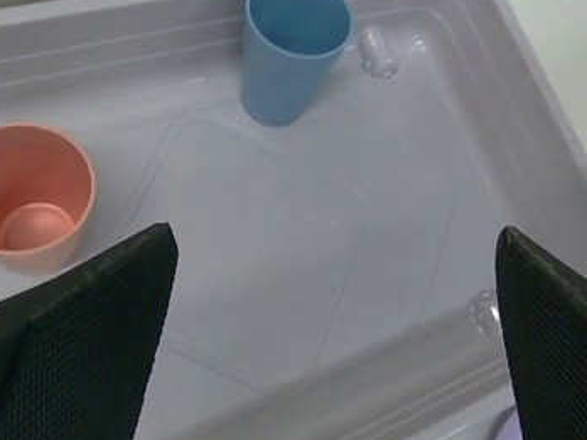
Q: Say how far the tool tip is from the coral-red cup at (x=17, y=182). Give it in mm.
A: About 410 millimetres.
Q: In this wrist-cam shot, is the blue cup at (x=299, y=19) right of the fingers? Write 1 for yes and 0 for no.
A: 0
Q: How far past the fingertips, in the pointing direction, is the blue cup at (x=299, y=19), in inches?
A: Still 14.6 inches.
